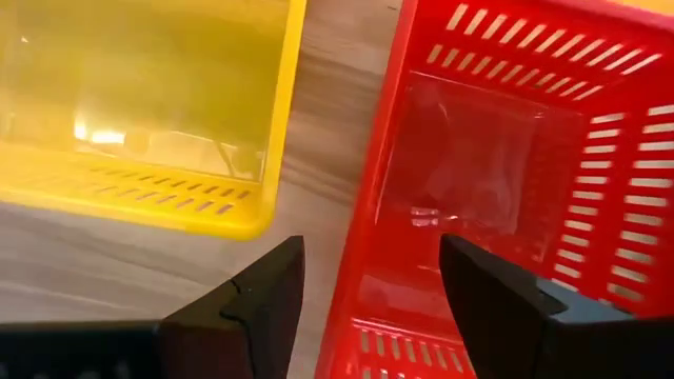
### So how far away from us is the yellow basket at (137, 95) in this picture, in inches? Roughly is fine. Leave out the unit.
7

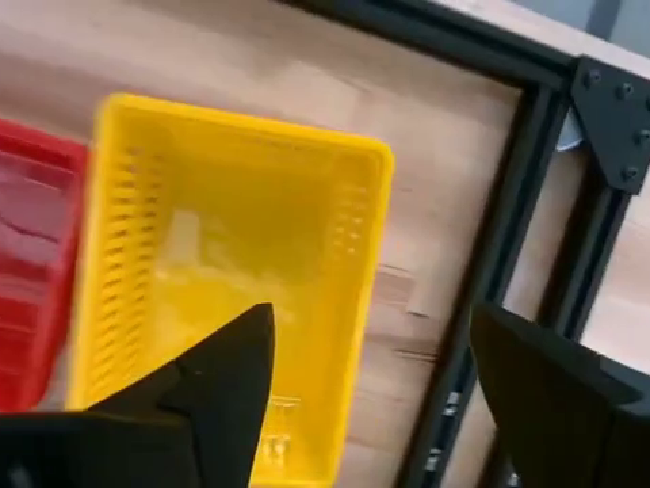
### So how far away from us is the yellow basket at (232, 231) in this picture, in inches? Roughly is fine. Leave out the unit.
9

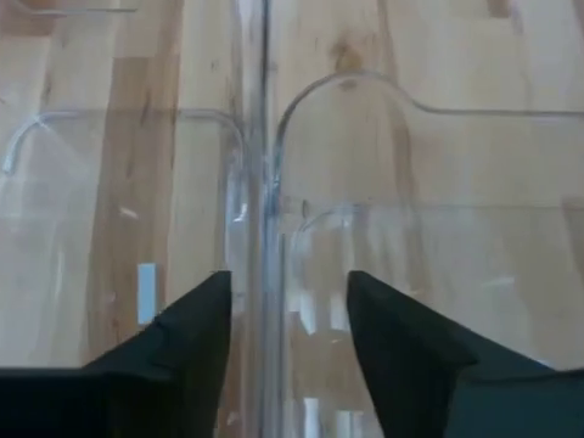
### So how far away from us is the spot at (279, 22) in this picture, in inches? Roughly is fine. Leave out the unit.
11

